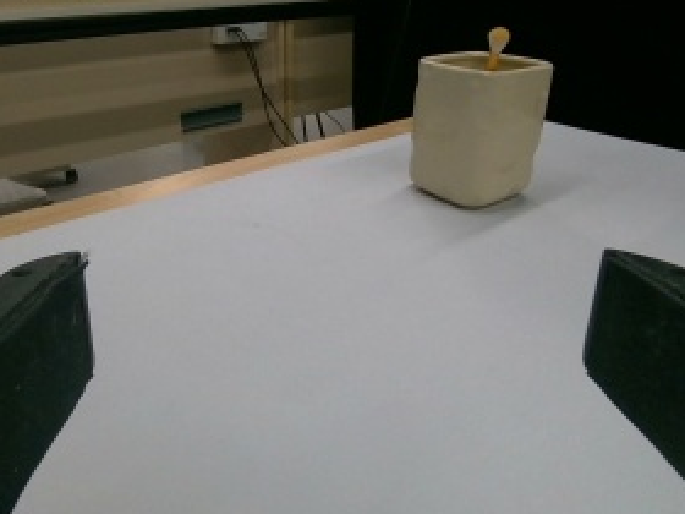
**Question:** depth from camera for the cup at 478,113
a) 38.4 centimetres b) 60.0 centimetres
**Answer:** a)

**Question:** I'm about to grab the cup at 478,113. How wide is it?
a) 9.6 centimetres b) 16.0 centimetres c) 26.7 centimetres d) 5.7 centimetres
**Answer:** a)

